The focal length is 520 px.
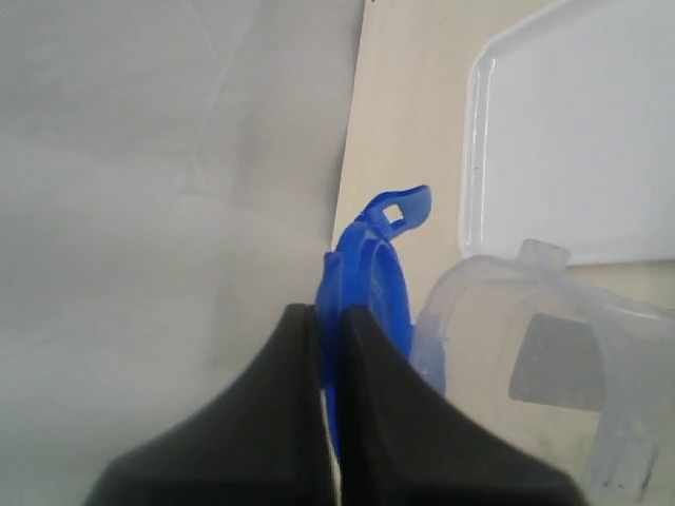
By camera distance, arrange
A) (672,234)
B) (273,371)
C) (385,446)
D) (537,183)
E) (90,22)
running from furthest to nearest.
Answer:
(90,22), (537,183), (672,234), (273,371), (385,446)

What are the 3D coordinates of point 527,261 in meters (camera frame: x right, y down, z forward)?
(0.133, 0.023, 0.361)

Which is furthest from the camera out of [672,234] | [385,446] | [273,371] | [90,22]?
[90,22]

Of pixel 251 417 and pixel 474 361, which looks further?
pixel 474 361

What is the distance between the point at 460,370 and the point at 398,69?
1.088 ft

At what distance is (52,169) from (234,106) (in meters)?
0.199

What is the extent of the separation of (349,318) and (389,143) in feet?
1.523

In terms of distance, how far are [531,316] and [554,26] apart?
0.209m

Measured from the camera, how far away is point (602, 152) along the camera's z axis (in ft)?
1.071

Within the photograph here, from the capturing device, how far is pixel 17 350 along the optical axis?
0.476 metres

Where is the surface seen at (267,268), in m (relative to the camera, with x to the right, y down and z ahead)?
(-0.078, 0.045, 0.597)

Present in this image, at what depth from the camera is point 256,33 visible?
0.615 m

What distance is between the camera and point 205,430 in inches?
2.59

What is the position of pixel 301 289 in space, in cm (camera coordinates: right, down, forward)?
(-4.1, 7.1, 61.5)

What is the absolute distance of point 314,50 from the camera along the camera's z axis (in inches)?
25.56

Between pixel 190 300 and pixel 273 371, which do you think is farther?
pixel 190 300

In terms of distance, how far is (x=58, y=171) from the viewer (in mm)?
508

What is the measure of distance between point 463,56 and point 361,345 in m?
0.432

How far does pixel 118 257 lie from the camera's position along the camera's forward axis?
0.525 metres

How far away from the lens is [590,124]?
0.339m

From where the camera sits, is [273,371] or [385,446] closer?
[385,446]

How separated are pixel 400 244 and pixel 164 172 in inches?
10.28

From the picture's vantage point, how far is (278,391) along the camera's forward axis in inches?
3.06
